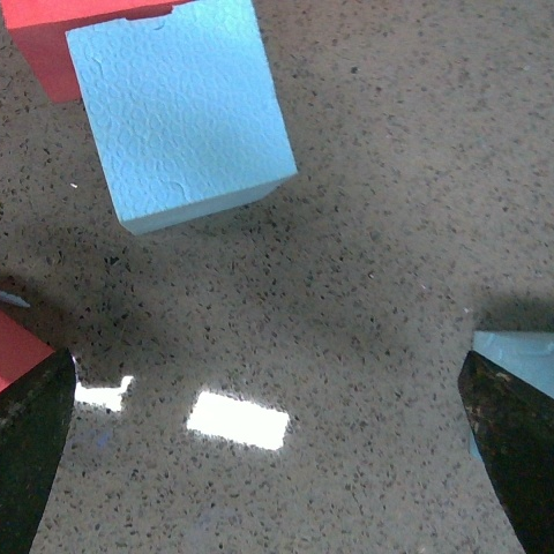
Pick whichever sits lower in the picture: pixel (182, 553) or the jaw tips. pixel (182, 553)
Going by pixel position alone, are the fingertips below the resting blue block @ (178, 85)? yes
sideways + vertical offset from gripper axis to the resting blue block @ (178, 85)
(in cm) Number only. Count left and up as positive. (2.3, 5.0)
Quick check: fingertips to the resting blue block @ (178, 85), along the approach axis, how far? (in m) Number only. 0.068
